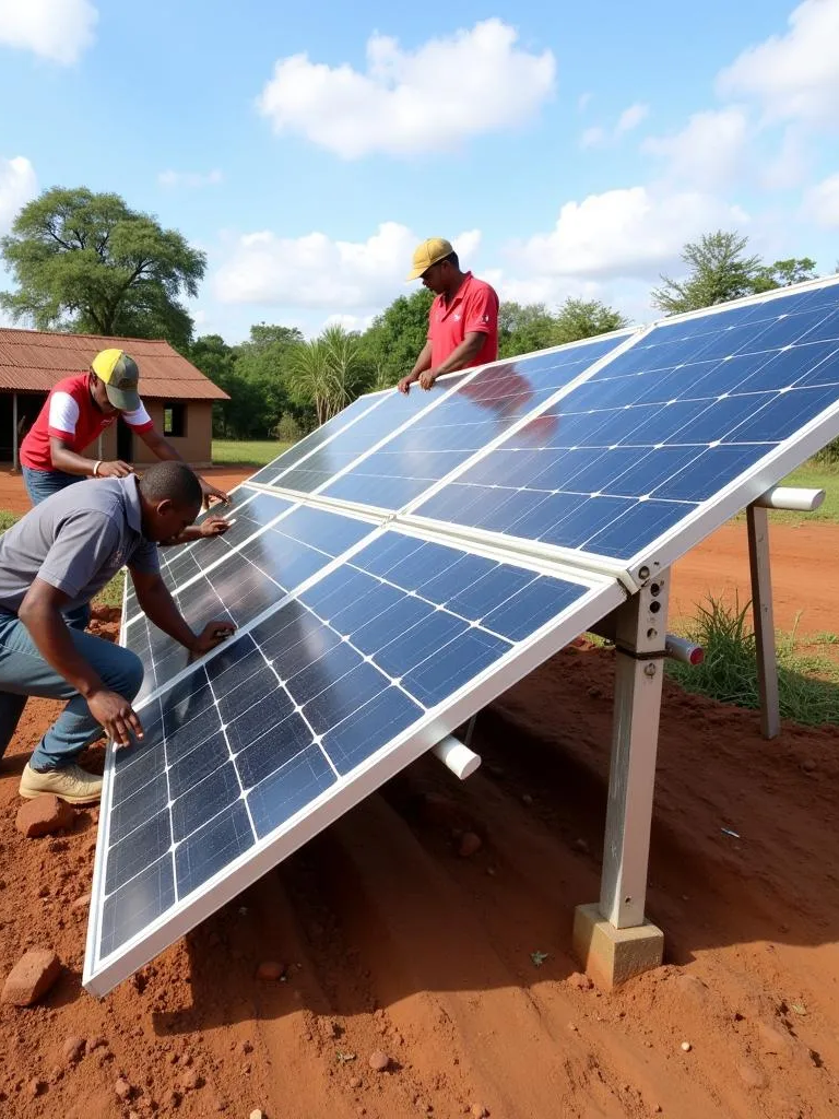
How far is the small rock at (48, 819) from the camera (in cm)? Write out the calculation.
Edge pixels: (15, 817), (73, 817)
Physical size ≈ 27.3 cm
Size in the image = 73 − 15 = 58 px
Focal length ≈ 800 px
Depth = focal length × physical size ÷ size in the image = 800 × 27.3 ÷ 58 = 376.6 cm
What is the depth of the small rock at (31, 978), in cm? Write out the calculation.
Edge pixels: (51, 950), (12, 1006)
Physical size ≈ 23.0 cm
Size in the image = √((51 − 12)² + (1006 − 950)²) = 68 px
Depth = focal length × physical size ÷ size in the image = 800 × 23.0 ÷ 68 = 270.6 cm
